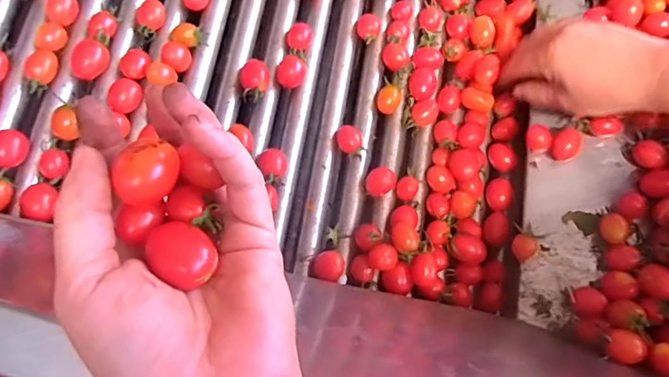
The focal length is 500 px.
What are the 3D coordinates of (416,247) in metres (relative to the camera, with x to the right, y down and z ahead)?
(0.069, 0.049, 0.423)

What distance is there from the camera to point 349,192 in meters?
0.46

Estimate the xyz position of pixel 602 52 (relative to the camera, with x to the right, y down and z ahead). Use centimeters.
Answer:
(21.3, -10.9, 40.0)

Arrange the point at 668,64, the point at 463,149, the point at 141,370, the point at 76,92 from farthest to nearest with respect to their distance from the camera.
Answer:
the point at 463,149
the point at 76,92
the point at 668,64
the point at 141,370

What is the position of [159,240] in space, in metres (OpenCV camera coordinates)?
(-0.072, 0.021, 0.206)

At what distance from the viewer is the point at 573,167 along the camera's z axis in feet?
1.50

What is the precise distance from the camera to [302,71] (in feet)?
1.49

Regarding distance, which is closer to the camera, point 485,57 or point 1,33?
point 1,33

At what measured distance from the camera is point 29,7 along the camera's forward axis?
1.350 ft

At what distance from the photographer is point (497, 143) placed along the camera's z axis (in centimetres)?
49.8

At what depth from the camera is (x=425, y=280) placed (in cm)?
42.8

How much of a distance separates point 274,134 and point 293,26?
0.10m

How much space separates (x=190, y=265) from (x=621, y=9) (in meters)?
0.45

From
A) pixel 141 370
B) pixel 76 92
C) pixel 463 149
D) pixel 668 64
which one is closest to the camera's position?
pixel 141 370

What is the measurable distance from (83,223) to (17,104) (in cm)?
26.7

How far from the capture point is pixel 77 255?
0.18 m

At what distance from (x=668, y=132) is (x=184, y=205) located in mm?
417

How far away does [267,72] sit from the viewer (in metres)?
0.45

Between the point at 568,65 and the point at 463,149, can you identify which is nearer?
the point at 568,65

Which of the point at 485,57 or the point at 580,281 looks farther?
the point at 485,57

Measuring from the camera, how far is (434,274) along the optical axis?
1.403ft

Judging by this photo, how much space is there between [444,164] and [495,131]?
3.15 inches

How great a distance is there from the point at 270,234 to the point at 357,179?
9.73 inches
